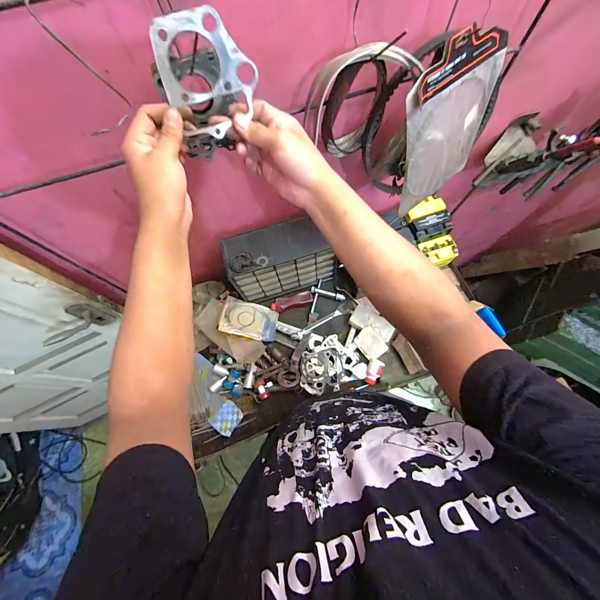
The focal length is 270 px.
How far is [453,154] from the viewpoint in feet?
1.743

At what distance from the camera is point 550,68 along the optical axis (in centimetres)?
62.1

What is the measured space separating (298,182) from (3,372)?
3.348 feet

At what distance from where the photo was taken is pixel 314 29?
1.351 feet

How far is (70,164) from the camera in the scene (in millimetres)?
456

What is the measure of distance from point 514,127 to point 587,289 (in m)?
0.699

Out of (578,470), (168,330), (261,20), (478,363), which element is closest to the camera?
(578,470)

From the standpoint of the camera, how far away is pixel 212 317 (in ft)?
2.588

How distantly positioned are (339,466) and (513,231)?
1500 millimetres

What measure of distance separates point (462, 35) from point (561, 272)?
111.9cm

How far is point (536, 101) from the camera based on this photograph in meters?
0.676

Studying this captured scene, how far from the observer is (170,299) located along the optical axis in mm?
323

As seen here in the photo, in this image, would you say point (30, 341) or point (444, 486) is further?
point (30, 341)

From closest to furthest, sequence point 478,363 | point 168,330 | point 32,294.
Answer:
point 478,363 → point 168,330 → point 32,294

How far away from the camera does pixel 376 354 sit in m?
0.783

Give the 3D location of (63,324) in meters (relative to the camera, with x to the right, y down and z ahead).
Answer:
(-0.636, 0.065, 0.735)

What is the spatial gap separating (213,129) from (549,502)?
454 mm

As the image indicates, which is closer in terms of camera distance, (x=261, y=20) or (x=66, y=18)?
(x=66, y=18)

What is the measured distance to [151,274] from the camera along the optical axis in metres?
0.305

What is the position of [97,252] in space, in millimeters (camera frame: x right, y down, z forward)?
(-507, -120, 685)

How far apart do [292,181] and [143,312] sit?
23.5 cm

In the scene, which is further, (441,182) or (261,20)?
(441,182)

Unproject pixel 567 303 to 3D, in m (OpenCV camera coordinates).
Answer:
(1.044, 0.015, 1.070)
